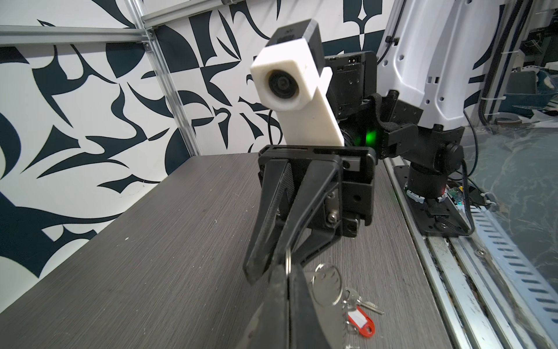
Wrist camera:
From the surface at (402, 76) to the surface at (193, 116) it is 0.764m.
The surface at (402, 76) sits 0.227m from the camera.
The Euclidean distance from the surface at (70, 153) to the surface at (132, 293) measures 0.369m.
The range from the camera to the surface at (132, 293) is 0.332m.
The camera is separated from the surface at (405, 45) by 0.222m.
From the lens, the surface at (70, 153) is about 0.467m away.
The distance separating the surface at (241, 89) and the surface at (405, 45) is roughly 0.578m.
